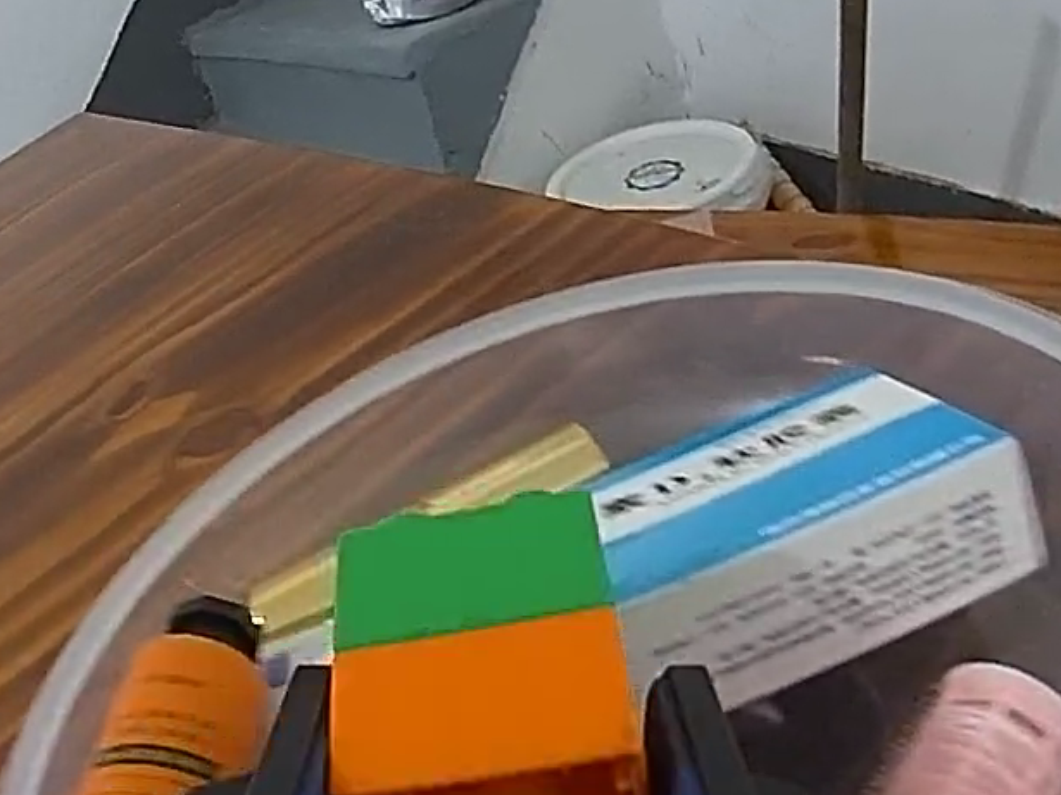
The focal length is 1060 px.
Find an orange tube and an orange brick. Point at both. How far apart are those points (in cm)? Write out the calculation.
Orange tube: at (185, 716), depth ~ 15.7 cm
Orange brick: at (492, 778), depth ~ 9.9 cm
Offset in the image plane ~ 4.9 cm
Depth offset = 15.7 - 9.9 = 5.8 cm
Total distance = sqrt(offset in the image plane**2 + depth offset**2) = sqrt(4.9**2 + 5.8**2) = 7.6 cm
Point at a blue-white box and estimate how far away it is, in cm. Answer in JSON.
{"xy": [778, 545], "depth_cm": 14.7}
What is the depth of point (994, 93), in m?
1.09
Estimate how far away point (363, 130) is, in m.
1.54
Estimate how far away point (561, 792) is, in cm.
10.5
